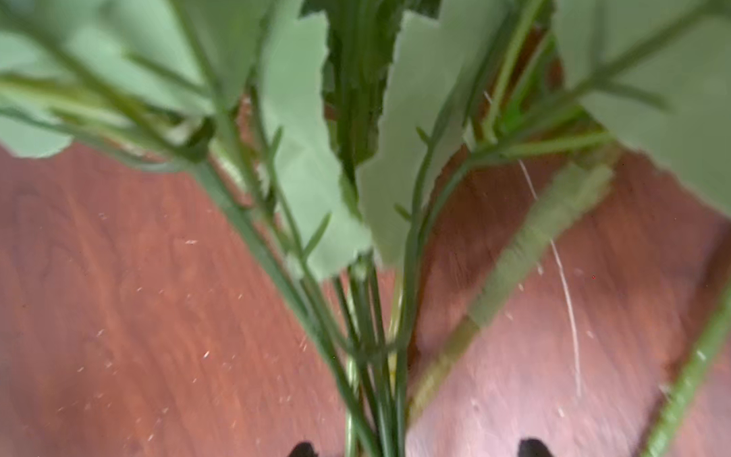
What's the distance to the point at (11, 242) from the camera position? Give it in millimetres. 246
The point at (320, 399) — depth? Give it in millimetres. 169
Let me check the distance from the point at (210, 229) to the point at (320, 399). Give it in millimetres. 72
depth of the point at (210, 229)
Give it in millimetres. 181
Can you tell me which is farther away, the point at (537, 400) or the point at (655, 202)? point at (537, 400)
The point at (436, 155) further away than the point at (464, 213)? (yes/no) No
